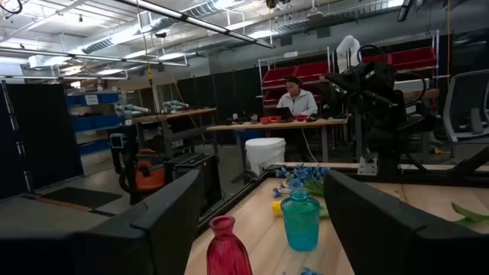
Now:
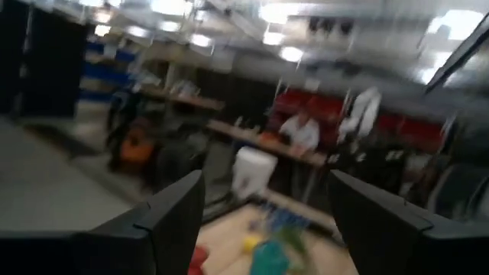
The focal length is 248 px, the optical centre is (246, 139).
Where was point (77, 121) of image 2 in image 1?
[87, 174]
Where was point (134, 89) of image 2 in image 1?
[127, 124]
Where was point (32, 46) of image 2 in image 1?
[18, 122]
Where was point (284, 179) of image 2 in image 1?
[298, 154]
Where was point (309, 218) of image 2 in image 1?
[330, 166]
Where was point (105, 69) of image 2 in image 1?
[93, 117]
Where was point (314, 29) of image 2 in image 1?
[273, 3]
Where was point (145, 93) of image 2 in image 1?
[139, 124]
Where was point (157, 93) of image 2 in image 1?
[149, 119]
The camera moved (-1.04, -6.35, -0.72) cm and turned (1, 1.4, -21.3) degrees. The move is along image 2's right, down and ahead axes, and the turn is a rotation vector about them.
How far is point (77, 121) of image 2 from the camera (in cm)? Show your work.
Match in image 1: (87, 174)
Lens distortion: small
Without the rotation = (87, 174) rotated by (-1, -1.4, 21.3) degrees = (76, 117)
Shift in y = 117 - 121 = -4 px, too small to triangulate
Depth by eye ≈ 411.5 cm
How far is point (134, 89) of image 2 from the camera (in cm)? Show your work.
Match in image 1: (127, 124)
Lens distortion: small
Without the rotation = (127, 124) rotated by (-1, -1.4, 21.3) degrees = (133, 84)
Shift in y = 84 - 89 = -5 px, too small to triangulate
Depth by eye ≈ 347.5 cm
